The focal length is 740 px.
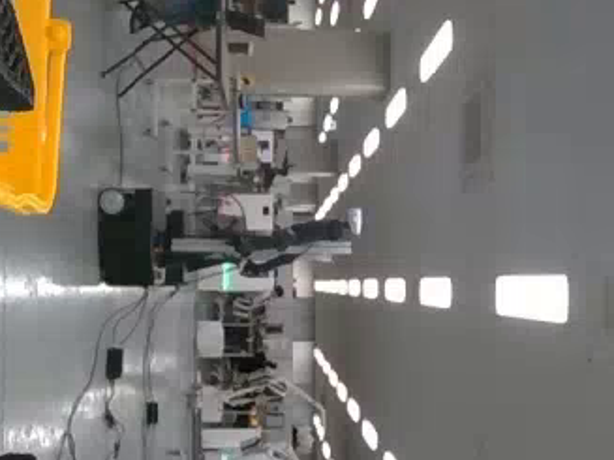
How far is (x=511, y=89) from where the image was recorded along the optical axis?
16.756 ft

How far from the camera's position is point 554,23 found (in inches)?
173.30

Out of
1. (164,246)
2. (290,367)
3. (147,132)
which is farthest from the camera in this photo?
(290,367)

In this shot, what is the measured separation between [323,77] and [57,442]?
5.721 m

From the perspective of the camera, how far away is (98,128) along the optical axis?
4.522 meters

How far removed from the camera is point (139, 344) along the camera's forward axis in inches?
226.05

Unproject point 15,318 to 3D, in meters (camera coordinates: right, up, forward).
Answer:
(-1.201, -0.368, 3.064)

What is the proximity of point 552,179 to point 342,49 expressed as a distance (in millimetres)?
4562

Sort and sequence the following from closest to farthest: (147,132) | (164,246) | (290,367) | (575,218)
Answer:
(575,218)
(164,246)
(147,132)
(290,367)

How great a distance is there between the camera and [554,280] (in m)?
4.265

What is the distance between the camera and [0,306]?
2.897m

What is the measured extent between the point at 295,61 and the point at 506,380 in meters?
4.672

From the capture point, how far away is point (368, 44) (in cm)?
851.5

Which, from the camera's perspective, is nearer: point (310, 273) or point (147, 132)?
point (147, 132)

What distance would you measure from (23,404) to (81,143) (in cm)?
157.4

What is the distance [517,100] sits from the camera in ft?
16.334

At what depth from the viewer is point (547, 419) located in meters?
4.358

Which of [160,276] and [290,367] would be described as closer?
[160,276]

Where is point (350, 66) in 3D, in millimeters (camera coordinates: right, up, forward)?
(491, 1833, 8460)

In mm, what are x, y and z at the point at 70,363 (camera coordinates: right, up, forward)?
(-1235, -701, 3858)

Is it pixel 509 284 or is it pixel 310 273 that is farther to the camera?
pixel 310 273

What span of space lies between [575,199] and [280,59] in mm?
4964

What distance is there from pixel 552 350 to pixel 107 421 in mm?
2791
